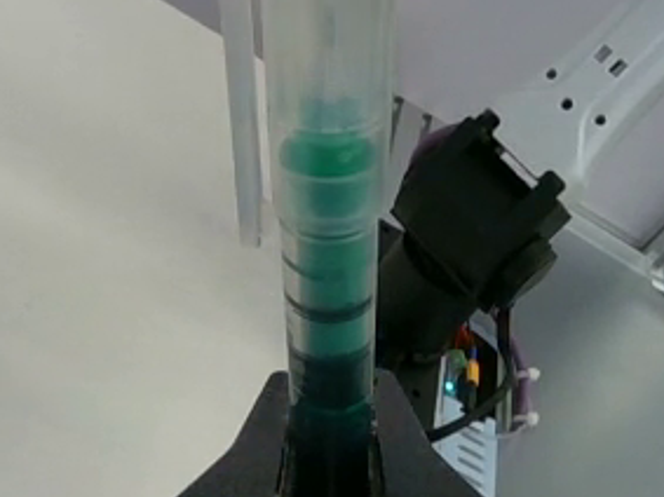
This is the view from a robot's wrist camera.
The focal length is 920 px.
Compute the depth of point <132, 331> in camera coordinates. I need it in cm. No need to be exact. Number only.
47

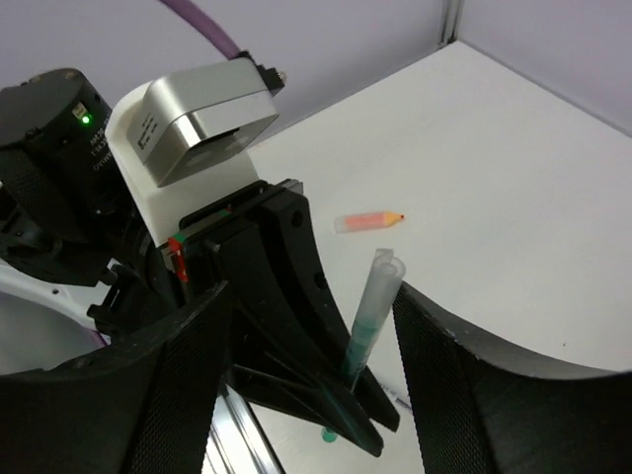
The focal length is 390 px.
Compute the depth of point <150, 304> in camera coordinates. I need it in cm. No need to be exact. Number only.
38

